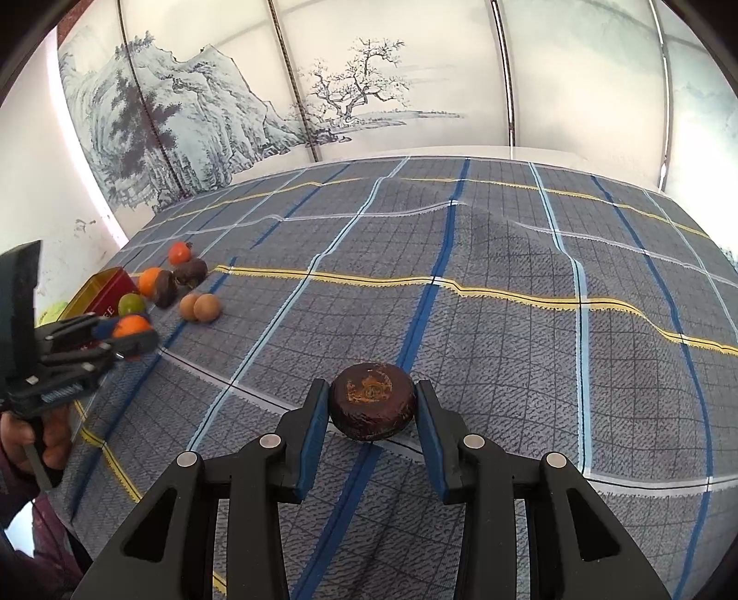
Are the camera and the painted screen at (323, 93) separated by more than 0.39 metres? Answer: Yes.
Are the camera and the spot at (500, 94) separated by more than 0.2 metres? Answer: Yes.
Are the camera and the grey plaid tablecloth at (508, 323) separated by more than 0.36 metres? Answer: No.
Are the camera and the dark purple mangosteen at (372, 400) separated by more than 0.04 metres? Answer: Yes.
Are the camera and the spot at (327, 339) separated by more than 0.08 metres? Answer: Yes.
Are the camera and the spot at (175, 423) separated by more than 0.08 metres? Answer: Yes.
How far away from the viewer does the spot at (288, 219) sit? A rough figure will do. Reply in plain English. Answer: Approximately 0.33 metres.
